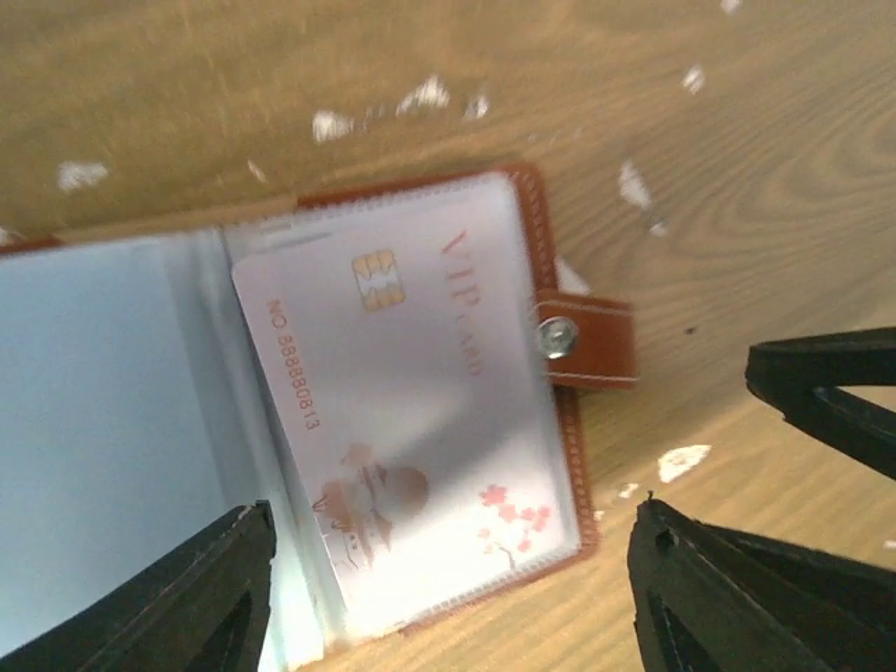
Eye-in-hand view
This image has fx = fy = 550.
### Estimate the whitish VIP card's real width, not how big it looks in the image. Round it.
2 inches.

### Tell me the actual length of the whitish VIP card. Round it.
4 inches.

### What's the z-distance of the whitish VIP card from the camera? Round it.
5 inches.

